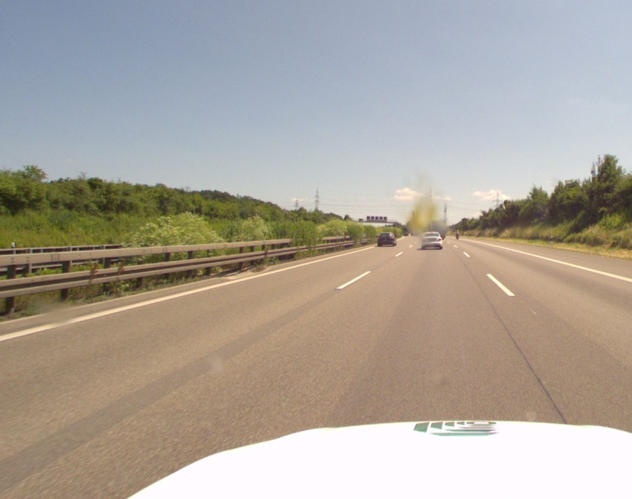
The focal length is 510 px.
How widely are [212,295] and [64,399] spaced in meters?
8.43

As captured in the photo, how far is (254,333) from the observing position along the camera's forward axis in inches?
330

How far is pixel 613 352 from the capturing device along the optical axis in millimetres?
5551

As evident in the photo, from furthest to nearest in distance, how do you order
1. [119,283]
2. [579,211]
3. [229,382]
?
[579,211] → [119,283] → [229,382]

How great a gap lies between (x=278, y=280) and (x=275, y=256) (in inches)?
272

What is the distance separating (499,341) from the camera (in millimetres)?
6552

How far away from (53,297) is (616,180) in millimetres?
45828

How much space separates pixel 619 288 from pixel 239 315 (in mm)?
8928

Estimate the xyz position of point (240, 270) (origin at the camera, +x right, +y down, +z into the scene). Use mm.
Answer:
(-2668, 806, 21566)

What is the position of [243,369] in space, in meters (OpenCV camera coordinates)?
(-0.73, 1.33, 6.23)

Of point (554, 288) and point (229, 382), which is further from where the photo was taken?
point (554, 288)

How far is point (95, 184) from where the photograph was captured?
56.8 meters

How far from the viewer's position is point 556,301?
9863 mm

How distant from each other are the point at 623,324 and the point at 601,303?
2.33 metres

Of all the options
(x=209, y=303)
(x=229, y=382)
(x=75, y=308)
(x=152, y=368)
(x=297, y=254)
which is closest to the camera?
(x=229, y=382)

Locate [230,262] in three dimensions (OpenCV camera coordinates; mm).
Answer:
(-2742, 409, 19450)

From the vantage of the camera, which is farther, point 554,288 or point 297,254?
point 297,254

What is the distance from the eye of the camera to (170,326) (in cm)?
946

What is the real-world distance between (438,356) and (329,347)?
1593 millimetres

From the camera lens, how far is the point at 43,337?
9.24 m

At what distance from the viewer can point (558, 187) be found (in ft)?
199

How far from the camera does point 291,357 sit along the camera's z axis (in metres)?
6.59
